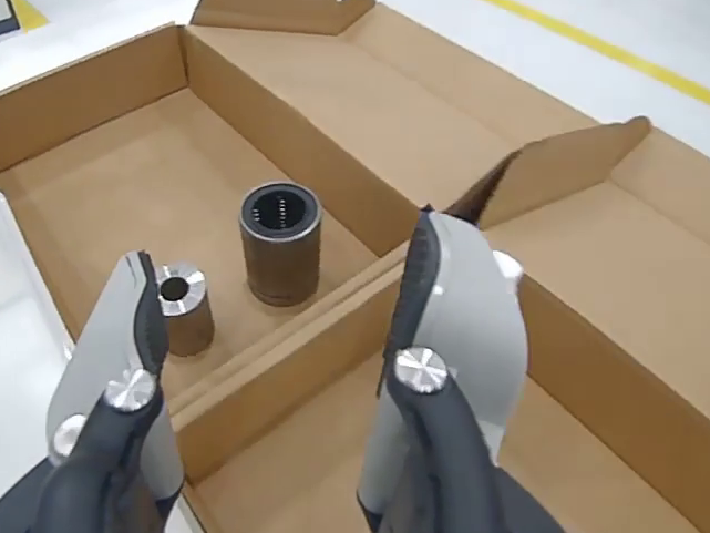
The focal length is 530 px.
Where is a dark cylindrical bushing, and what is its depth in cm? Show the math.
Position in the image: (279, 282)
Endpoints: (280, 182), (280, 306)
Apparent size = 306 - 182 = 124 px
Actual size ≈ 8.4 cm
Depth = focal length · actual size / apparent size = 530 · 8.4 / 124 = 35.9 cm
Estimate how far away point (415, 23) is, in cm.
58.6
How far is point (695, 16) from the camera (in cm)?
190.2
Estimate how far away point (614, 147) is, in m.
0.410
